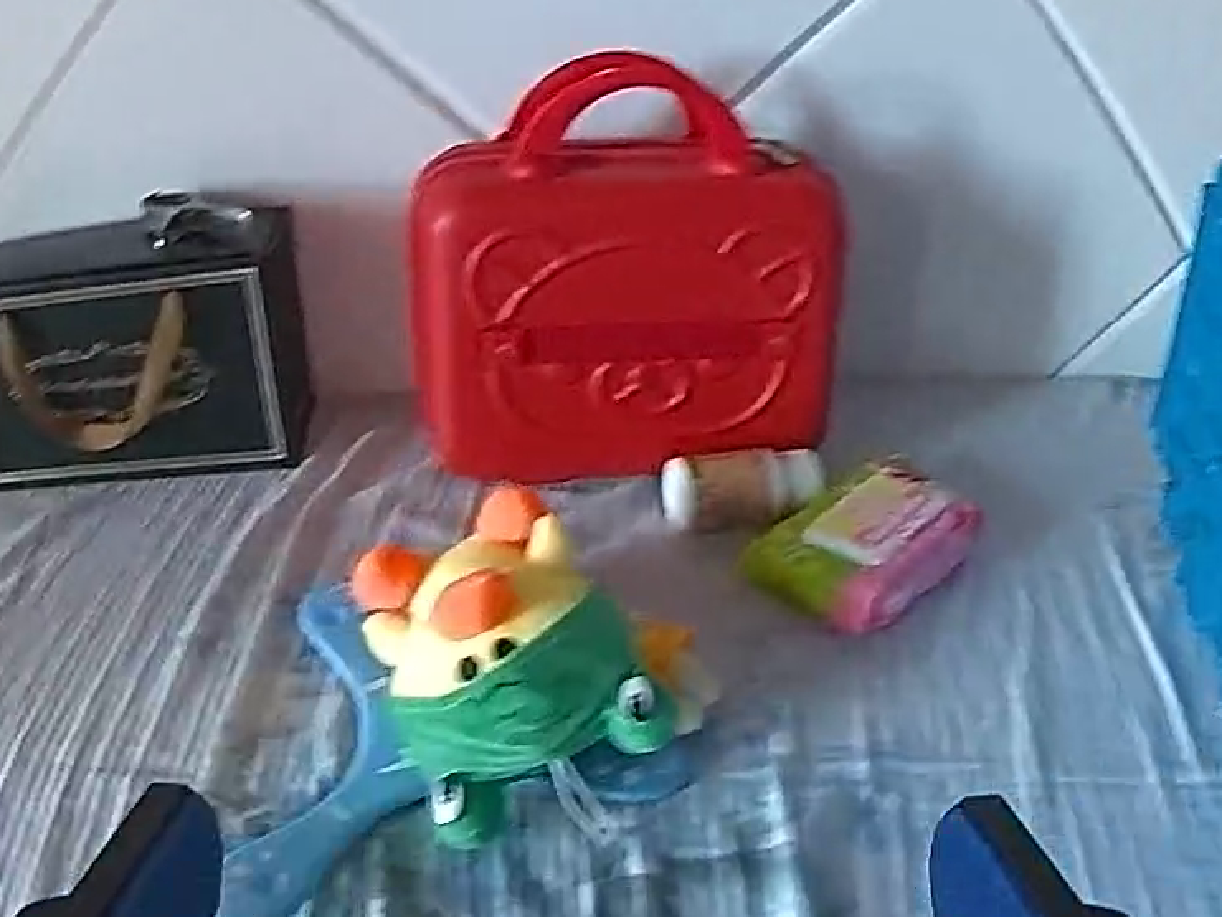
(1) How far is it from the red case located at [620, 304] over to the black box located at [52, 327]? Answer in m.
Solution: Estimated: 0.405m.
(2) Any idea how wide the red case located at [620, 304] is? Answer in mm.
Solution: About 276mm.
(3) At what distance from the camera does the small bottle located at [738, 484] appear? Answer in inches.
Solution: It's roughly 25.8in from the lens.
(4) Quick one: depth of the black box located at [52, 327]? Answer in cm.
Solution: 65.3cm from the camera.
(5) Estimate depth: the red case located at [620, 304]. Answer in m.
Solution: Approximately 0.628m.
